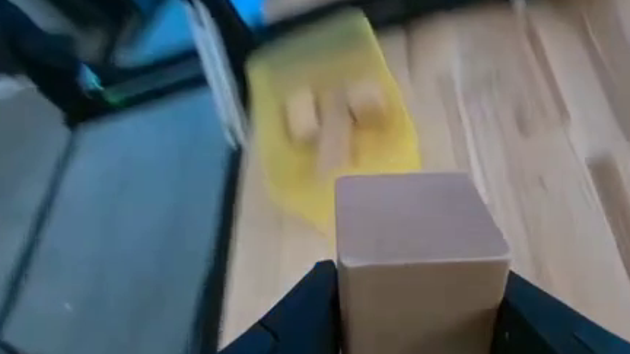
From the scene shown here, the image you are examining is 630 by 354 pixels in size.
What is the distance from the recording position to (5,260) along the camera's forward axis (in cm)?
203.2

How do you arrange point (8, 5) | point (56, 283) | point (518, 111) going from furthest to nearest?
point (56, 283)
point (8, 5)
point (518, 111)

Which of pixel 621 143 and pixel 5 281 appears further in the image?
pixel 5 281

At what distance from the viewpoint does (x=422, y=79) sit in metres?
0.478

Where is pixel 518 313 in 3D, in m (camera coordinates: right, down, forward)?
(0.033, 0.022, 0.074)

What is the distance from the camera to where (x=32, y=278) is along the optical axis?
188.6 cm

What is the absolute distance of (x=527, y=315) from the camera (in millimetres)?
73

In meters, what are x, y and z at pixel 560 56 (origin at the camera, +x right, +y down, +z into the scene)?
(0.228, -0.112, 0.424)

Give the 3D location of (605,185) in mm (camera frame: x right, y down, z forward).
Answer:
(221, 6, 339)

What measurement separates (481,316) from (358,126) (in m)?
0.379

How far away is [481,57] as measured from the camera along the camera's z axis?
1.515ft

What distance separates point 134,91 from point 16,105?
261.2 cm

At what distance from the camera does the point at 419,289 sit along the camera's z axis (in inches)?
3.20

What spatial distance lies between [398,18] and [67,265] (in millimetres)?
1735

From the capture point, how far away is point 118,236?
1818 millimetres

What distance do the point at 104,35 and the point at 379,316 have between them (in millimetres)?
3413

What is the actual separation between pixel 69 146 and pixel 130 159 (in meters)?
0.469

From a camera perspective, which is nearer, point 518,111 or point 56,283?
point 518,111

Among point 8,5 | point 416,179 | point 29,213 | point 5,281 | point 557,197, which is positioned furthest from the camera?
point 29,213

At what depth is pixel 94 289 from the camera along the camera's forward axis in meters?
1.713

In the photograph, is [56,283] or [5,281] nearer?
[56,283]

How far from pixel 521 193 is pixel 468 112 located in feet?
0.329

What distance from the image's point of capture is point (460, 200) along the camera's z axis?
95 millimetres
